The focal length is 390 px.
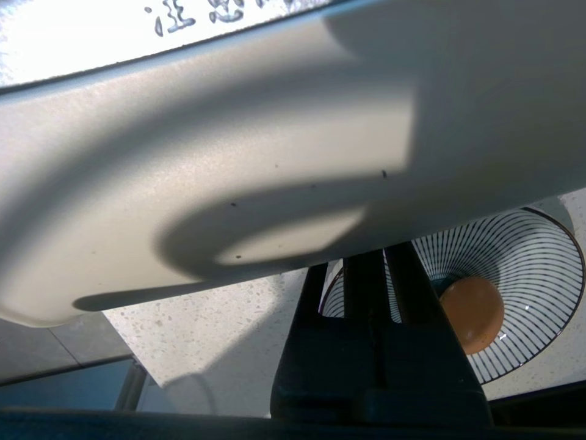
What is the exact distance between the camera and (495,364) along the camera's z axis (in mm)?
297

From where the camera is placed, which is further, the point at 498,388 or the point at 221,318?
the point at 498,388

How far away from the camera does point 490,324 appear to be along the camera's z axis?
24.4 cm

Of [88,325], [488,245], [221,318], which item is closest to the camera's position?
[488,245]

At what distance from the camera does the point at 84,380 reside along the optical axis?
4.846ft

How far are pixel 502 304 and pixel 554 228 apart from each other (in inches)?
2.28

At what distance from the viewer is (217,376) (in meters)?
0.333

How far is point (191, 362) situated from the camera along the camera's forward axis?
32.3 centimetres

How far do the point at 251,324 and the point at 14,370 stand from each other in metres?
1.618

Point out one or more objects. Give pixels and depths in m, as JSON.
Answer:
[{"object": "striped bowl", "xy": [544, 262], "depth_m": 0.254}, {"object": "egg", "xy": [471, 313], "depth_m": 0.247}]

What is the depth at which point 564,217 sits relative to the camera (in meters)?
0.258

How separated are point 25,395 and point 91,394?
0.270 m

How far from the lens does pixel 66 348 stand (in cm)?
148.2

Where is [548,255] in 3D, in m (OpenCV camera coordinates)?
(0.169, 0.024, 0.250)

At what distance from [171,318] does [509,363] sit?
258 millimetres

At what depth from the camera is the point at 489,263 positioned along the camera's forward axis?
262 millimetres

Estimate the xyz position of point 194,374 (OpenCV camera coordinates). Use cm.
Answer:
(-8.1, 12.7, 33.1)

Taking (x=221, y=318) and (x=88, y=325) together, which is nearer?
(x=221, y=318)
